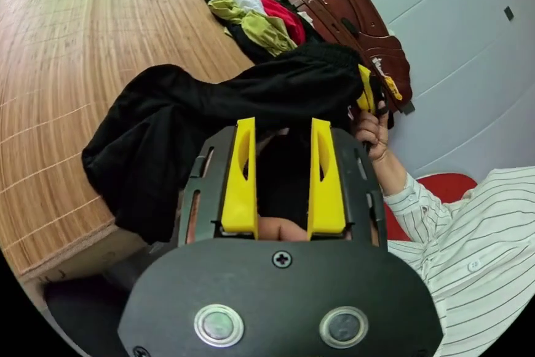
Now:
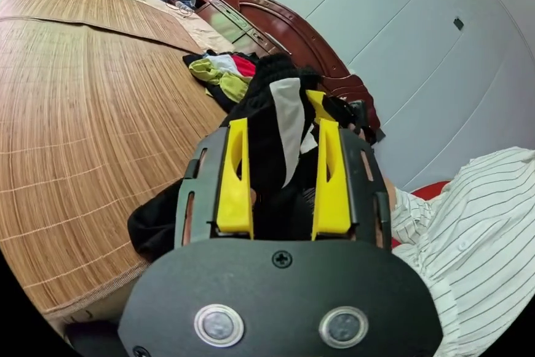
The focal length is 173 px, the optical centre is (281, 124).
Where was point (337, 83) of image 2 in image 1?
[373, 42]
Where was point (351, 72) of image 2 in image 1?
[390, 33]
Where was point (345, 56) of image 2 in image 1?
[385, 15]
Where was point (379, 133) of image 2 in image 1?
[408, 106]
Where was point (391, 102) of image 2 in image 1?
[428, 76]
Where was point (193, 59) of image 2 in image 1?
out of view
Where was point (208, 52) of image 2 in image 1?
out of view
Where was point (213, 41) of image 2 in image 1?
out of view
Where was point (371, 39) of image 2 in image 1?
[416, 2]
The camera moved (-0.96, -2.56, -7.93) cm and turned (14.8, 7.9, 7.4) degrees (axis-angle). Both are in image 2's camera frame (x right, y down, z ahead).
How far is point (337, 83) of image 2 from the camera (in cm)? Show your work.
Same point in image 1: (373, 42)
Lens distortion: too large to triangulate
Depth ≈ 144.0 cm
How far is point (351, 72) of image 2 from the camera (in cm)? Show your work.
Same point in image 1: (390, 33)
Lens distortion: too large to triangulate
Depth ≈ 148.5 cm
